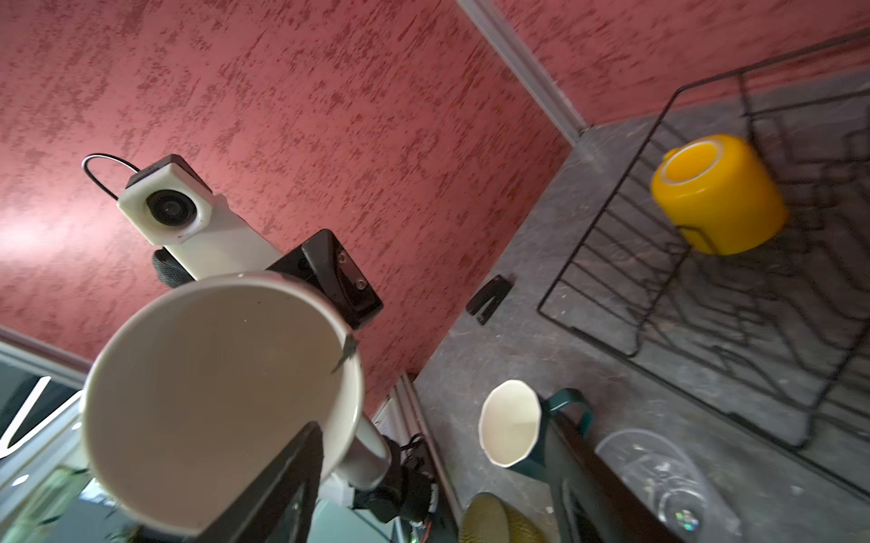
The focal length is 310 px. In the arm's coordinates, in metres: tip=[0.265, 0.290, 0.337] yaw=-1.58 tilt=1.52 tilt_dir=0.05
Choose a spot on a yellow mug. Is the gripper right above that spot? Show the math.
Yellow mug: pixel (718, 195)
Going straight down, the gripper lands: below the image
Error right in the image ≈ 0.177 m
Error up in the image ≈ 0.226 m
Image right, in the arm's axes = (cos(yaw), sin(yaw)) = (cos(-1.58), sin(-1.58)) = (-0.009, -1.000)
Image up, in the arm's axes = (-sin(yaw), cos(yaw)) = (1.000, -0.009)
Move = error right × image right + error up × image up = 0.177 × (-0.009, -1.000) + 0.226 × (1.000, -0.009) = (0.224, -0.179) m
New position = tip + move = (0.265, 0.290) + (0.224, -0.179) = (0.489, 0.111) m
Distance to move = √(0.224² + (-0.179)²) = 0.287 m
Lined up (within 0.02 m)? 0.287 ≥ 0.02, so no
